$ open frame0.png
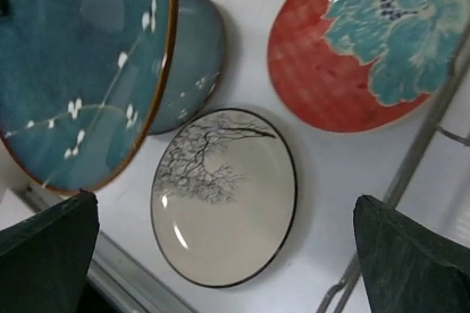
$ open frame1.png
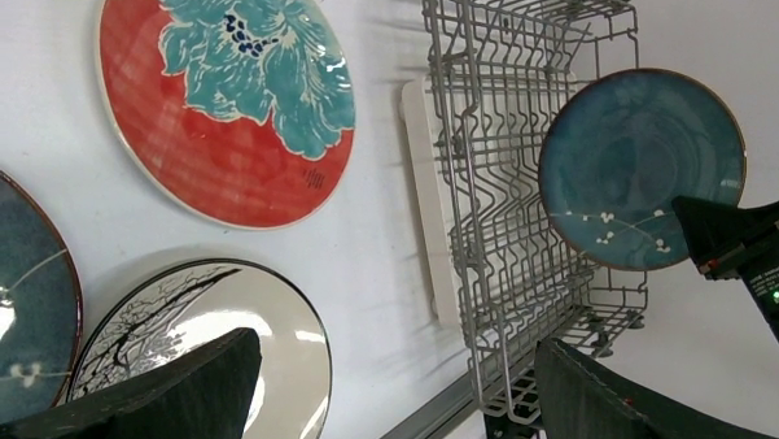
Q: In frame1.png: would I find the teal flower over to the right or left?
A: left
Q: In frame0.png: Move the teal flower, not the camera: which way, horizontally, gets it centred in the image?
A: left
